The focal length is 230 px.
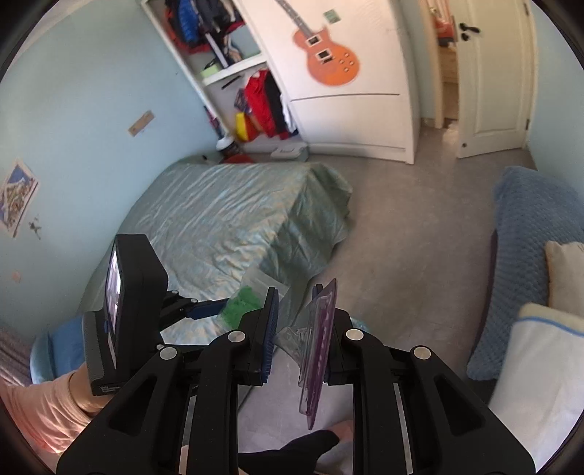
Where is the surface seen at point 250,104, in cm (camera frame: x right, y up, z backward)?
(-38.4, 114.4, -162.6)

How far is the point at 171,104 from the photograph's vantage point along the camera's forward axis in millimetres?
1446

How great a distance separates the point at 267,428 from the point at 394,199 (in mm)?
1365

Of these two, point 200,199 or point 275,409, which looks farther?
point 200,199

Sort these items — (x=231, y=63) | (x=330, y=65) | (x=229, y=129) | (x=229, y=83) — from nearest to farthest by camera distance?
(x=330, y=65), (x=231, y=63), (x=229, y=83), (x=229, y=129)

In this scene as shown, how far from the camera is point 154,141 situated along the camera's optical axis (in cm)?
145.4

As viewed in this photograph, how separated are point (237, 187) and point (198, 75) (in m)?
1.484

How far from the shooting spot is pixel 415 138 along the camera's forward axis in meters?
1.210

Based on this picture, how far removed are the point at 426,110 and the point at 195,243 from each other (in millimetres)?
1859

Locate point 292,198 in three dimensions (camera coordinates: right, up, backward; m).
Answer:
(-0.010, 0.153, -0.830)

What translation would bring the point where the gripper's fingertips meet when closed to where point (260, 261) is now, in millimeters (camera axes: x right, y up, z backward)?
(-120, -37, -609)

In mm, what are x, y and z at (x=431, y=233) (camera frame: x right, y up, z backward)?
(694, 29, -989)

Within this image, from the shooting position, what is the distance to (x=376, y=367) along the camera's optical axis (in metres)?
0.060

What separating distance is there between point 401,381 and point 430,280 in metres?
1.007

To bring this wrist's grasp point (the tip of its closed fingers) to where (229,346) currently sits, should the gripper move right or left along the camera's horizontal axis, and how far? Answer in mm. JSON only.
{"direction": "left", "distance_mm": 25}

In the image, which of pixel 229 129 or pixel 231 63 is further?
pixel 229 129

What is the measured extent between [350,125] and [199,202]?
1049 mm

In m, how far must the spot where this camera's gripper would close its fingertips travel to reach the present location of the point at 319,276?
0.988

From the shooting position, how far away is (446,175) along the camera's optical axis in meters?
1.129

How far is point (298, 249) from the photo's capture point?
2.883ft

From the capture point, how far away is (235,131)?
2.026 meters

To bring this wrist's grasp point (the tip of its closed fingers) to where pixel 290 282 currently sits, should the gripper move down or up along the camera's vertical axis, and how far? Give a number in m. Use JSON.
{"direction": "down", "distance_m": 0.138}

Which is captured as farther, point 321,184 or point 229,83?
point 229,83

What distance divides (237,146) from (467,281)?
215.2 centimetres

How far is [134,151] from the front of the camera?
1337 mm

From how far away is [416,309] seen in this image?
33.05 inches

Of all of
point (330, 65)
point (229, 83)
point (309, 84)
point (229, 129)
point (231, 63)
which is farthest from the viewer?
point (229, 129)
